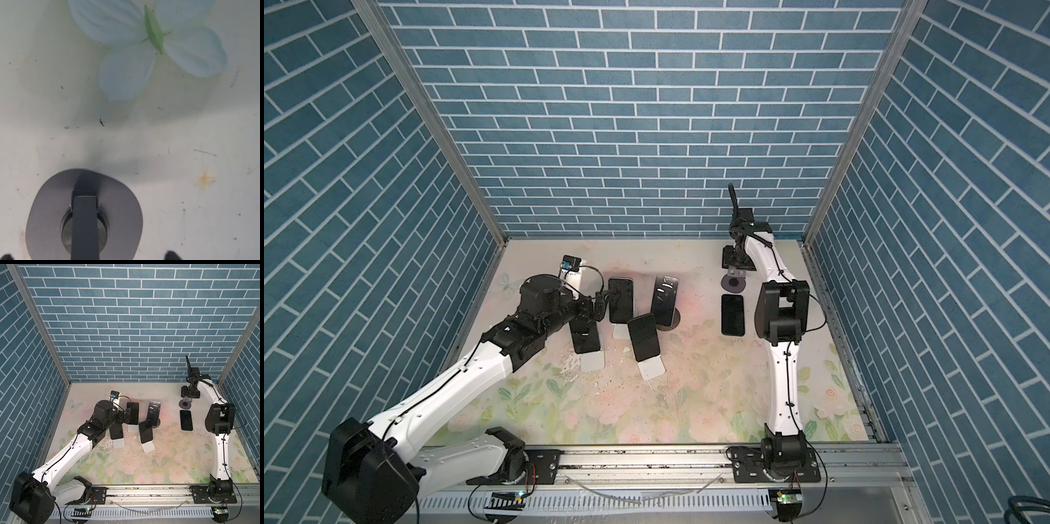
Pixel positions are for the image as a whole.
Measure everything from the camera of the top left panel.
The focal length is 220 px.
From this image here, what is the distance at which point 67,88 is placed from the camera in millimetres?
146

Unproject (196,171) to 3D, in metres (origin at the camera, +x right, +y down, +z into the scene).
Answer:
(0.046, 0.028, 0.171)

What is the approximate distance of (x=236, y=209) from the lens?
7.08 inches

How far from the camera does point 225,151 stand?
17.5 centimetres

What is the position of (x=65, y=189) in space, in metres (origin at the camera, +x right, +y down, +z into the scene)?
(-0.047, 0.040, 0.148)

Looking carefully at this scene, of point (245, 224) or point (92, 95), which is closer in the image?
point (92, 95)

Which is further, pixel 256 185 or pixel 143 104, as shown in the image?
pixel 256 185

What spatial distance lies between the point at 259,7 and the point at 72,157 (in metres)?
0.16

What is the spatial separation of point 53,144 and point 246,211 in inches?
5.92

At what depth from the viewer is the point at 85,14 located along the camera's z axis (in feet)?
0.48

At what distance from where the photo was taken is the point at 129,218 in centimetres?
15.8

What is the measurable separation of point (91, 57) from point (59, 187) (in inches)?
3.48

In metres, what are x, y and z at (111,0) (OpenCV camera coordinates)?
(-0.014, -0.081, 0.149)

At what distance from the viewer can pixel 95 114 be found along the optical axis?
15.1 cm

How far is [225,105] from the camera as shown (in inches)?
6.79

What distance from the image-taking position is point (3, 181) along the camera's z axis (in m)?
0.14

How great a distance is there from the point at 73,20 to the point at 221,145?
5.24 inches

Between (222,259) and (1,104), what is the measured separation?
0.20 m

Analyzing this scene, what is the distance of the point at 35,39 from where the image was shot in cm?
13.9

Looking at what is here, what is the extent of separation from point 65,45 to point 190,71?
0.09m

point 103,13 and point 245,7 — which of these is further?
point 245,7
